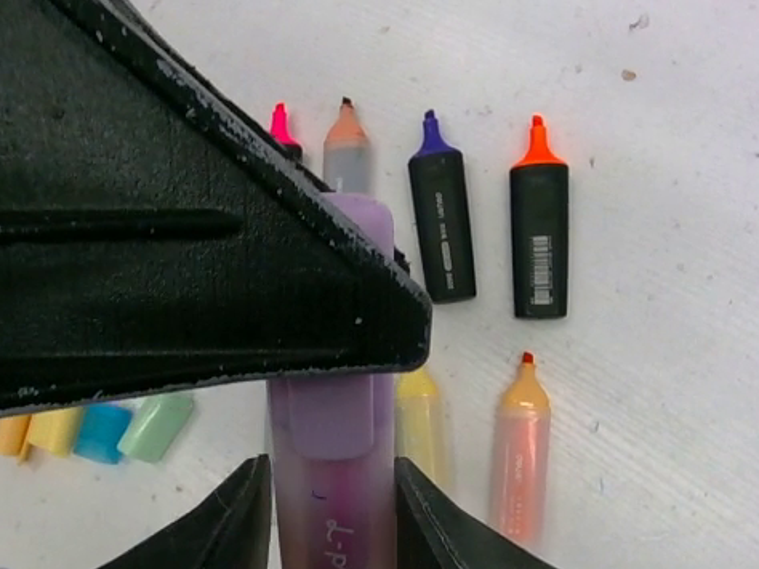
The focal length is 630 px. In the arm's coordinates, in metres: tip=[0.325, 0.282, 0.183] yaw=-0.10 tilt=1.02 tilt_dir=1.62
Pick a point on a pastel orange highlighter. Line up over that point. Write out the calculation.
Pastel orange highlighter: at (524, 411)
Spot straight below the gripper: (327, 441)
Offset right in the image: about 0.054 m
Offset up in the image: about 0.015 m
Image right, in the arm's axes = (cos(yaw), sin(yaw)) = (cos(-0.10), sin(-0.10)) = (0.995, -0.100)
Image up, in the arm's axes = (-sin(yaw), cos(yaw)) = (0.100, 0.995)
Move = offset right * image right + offset up * image up = 0.054 * (0.995, -0.100) + 0.015 * (0.100, 0.995) = (0.055, 0.010) m
New position = tip + move = (0.325, 0.282) + (0.055, 0.010) = (0.380, 0.292) m
Length of the move = sqrt(0.055^2 + 0.010^2) = 0.056 m
Lined up to begin with (within 0.02 m)? 0.056 >= 0.02, so no
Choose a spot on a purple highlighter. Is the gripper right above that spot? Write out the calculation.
Purple highlighter: at (332, 423)
Spot straight below the gripper: (327, 441)
Offset right in the image: about 0.010 m
Offset up in the image: about 0.003 m
Image right, in the arm's axes = (cos(yaw), sin(yaw)) = (cos(-0.10), sin(-0.10)) = (0.995, -0.100)
Image up, in the arm's axes = (-sin(yaw), cos(yaw)) = (0.100, 0.995)
Move = offset right * image right + offset up * image up = 0.010 * (0.995, -0.100) + 0.003 * (0.100, 0.995) = (0.010, 0.002) m
New position = tip + move = (0.325, 0.282) + (0.010, 0.002) = (0.335, 0.284) m
Length of the move = sqrt(0.010^2 + 0.002^2) = 0.010 m
Lined up (within 0.02 m)? 0.010 < 0.02, so yes
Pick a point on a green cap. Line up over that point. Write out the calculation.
Green cap: at (162, 415)
Spot straight below the gripper: (327, 441)
Offset right in the image: about -0.127 m
Offset up in the image: about 0.014 m
Image right, in the arm's axes = (cos(yaw), sin(yaw)) = (cos(-0.10), sin(-0.10)) = (0.995, -0.100)
Image up, in the arm's axes = (-sin(yaw), cos(yaw)) = (0.100, 0.995)
Move = offset right * image right + offset up * image up = -0.127 * (0.995, -0.100) + 0.014 * (0.100, 0.995) = (-0.125, 0.027) m
New position = tip + move = (0.325, 0.282) + (-0.125, 0.027) = (0.200, 0.309) m
Length of the move = sqrt((-0.125)^2 + 0.027^2) = 0.128 m
Lined up to begin with (within 0.02 m)? 0.128 >= 0.02, so no
